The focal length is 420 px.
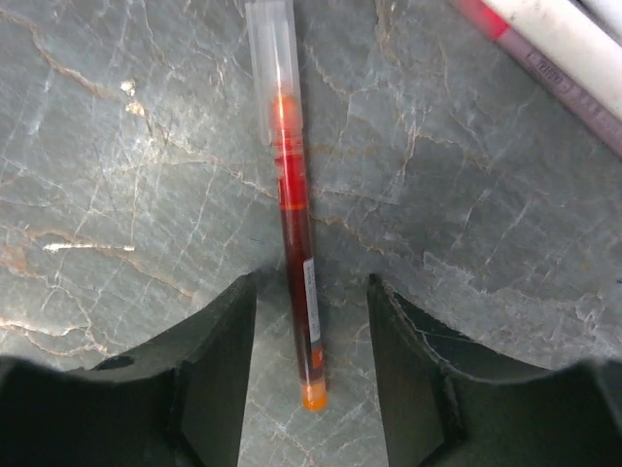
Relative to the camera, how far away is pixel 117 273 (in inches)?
6.12

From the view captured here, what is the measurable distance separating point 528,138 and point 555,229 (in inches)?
1.32

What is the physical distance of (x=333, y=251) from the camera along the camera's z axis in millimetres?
151

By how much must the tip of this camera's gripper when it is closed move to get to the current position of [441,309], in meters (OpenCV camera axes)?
(0.048, 0.011, 0.004)

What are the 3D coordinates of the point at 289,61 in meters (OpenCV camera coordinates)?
(-0.007, -0.055, 0.134)

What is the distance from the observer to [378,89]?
138 millimetres

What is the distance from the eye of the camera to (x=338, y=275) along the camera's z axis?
153 mm

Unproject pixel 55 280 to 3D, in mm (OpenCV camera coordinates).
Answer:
(-95, 18, 157)

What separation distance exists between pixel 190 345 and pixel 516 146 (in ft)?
0.397

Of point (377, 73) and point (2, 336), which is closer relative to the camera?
point (377, 73)

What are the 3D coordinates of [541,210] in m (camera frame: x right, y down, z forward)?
(0.081, -0.008, 0.145)

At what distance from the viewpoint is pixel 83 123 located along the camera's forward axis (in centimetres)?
14.4

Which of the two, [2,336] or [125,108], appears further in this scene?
[2,336]

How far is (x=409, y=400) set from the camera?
8.4 cm

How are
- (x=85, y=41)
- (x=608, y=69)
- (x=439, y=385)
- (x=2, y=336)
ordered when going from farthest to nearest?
1. (x=2, y=336)
2. (x=85, y=41)
3. (x=608, y=69)
4. (x=439, y=385)

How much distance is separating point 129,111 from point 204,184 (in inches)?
1.36

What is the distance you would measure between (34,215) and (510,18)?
6.63 inches

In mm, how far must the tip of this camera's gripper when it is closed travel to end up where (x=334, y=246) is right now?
15

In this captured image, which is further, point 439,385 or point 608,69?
point 608,69

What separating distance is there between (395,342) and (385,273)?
5.5 cm

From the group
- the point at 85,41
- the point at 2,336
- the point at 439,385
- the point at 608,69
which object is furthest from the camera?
the point at 2,336

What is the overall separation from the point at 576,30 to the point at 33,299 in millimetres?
200

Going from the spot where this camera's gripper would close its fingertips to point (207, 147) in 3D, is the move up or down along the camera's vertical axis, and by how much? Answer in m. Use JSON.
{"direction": "up", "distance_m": 0.047}

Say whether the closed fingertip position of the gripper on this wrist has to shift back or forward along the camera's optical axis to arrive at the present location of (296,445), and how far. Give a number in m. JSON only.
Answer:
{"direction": "forward", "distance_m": 0.019}

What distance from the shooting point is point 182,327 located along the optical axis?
96 mm

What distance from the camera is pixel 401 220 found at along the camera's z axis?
147 mm

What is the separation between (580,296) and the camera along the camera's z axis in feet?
0.495
